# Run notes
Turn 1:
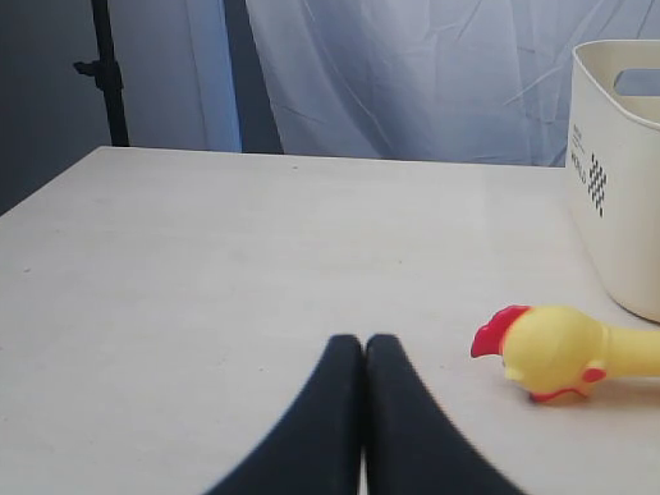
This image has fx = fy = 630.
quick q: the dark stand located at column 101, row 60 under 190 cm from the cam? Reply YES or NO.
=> YES.
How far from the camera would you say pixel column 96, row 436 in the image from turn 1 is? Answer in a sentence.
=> In camera coordinates, pixel column 96, row 436 in the image from turn 1 has a depth of 37.6 cm.
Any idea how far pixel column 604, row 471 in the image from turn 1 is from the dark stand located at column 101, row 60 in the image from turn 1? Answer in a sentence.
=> The distance separating pixel column 604, row 471 in the image from turn 1 and the dark stand located at column 101, row 60 in the image from turn 1 is roughly 73.2 cm.
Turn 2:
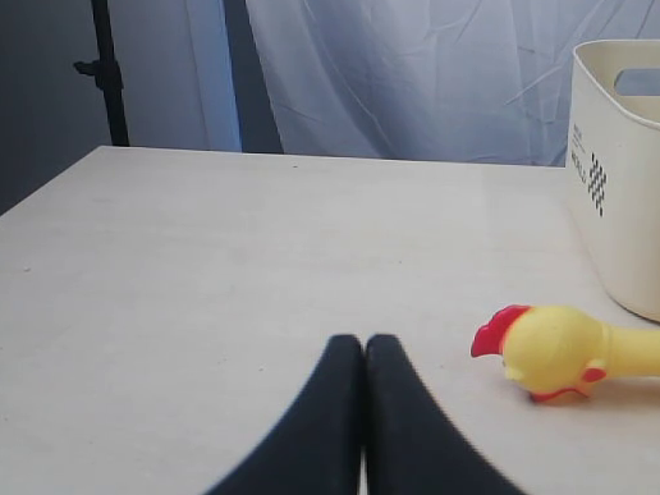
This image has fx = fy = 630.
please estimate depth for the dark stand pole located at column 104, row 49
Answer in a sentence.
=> The estimated depth of the dark stand pole located at column 104, row 49 from the camera is 80.3 cm.
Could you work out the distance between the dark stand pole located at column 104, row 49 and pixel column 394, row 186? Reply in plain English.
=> Straight-line distance, the dark stand pole located at column 104, row 49 to pixel column 394, row 186: 43.0 cm.
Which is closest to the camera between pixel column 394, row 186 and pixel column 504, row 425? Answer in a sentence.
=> Of pixel column 394, row 186 and pixel column 504, row 425, the shallower in depth is pixel column 504, row 425.
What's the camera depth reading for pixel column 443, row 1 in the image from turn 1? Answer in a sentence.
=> The depth of pixel column 443, row 1 in the image from turn 1 is 76.1 cm.
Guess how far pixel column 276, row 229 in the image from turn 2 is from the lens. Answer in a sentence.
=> The depth of pixel column 276, row 229 in the image from turn 2 is 57.3 cm.
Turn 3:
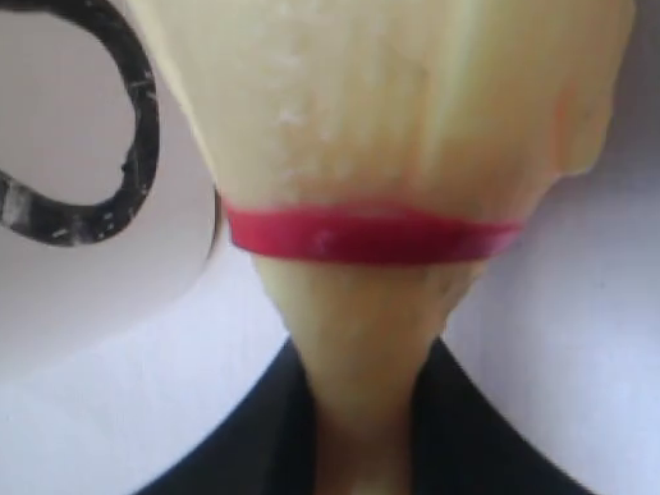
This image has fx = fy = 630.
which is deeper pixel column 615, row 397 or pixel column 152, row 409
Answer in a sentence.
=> Checking pixel column 615, row 397 against pixel column 152, row 409, the farther from the camera turns out to be pixel column 152, row 409.
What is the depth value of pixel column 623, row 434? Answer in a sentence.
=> Pixel column 623, row 434 appears at a camera distance of 14.0 cm.
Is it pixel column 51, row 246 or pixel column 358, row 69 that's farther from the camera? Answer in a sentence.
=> Of pixel column 51, row 246 and pixel column 358, row 69, the one with the larger depth is pixel column 51, row 246.
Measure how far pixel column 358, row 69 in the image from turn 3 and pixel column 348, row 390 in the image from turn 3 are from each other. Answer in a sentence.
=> Pixel column 358, row 69 in the image from turn 3 and pixel column 348, row 390 in the image from turn 3 sit about 4.6 cm from each other.
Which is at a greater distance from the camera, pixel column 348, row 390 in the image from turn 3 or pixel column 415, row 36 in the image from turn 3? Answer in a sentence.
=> Checking pixel column 348, row 390 in the image from turn 3 against pixel column 415, row 36 in the image from turn 3, the farther from the camera turns out to be pixel column 348, row 390 in the image from turn 3.
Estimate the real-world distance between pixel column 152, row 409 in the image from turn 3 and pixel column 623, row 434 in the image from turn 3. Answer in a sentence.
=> The distance of pixel column 152, row 409 in the image from turn 3 from pixel column 623, row 434 in the image from turn 3 is about 18.3 cm.
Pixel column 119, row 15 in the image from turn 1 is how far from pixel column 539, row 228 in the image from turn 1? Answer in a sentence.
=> Pixel column 119, row 15 in the image from turn 1 lies at a distance from pixel column 539, row 228 in the image from turn 1 of about 80.5 cm.
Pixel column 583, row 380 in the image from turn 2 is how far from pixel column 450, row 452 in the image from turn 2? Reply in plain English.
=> Straight-line distance, pixel column 450, row 452 in the image from turn 2 to pixel column 583, row 380 in the image from turn 2: 31.5 cm.
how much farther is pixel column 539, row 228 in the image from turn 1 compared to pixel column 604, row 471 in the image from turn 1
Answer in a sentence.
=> Behind pixel column 604, row 471 in the image from turn 1, at a greater camera distance, sits pixel column 539, row 228 in the image from turn 1, by 21.7 cm.
